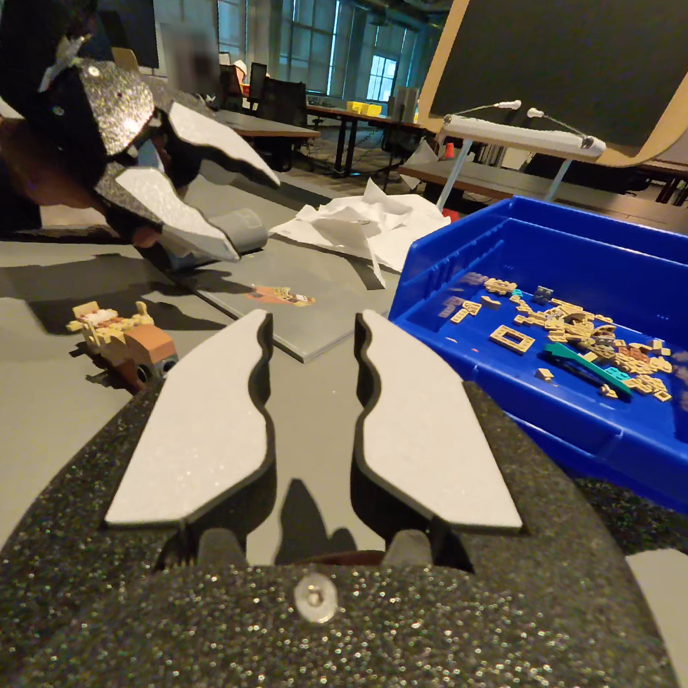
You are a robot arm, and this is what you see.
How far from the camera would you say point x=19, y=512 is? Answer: 16.1 cm.
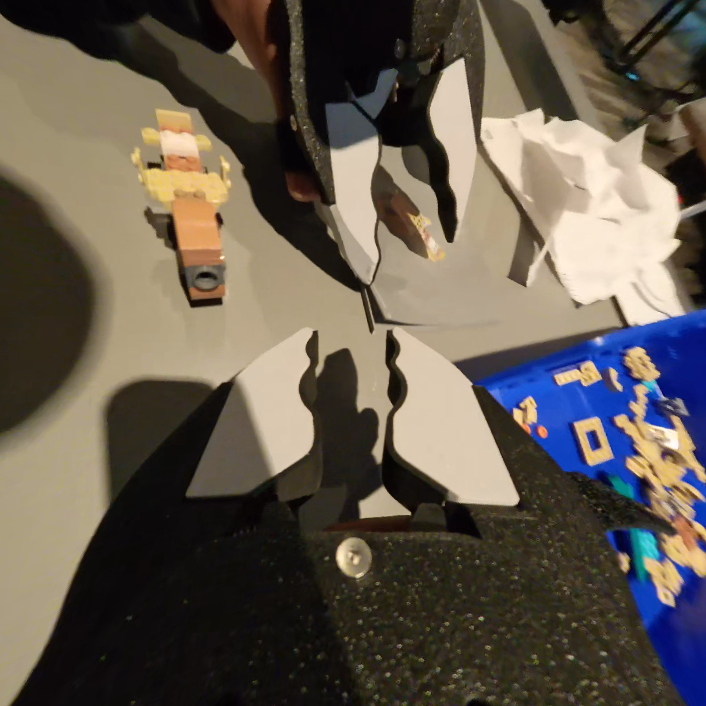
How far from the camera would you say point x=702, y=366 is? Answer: 27.3 cm.
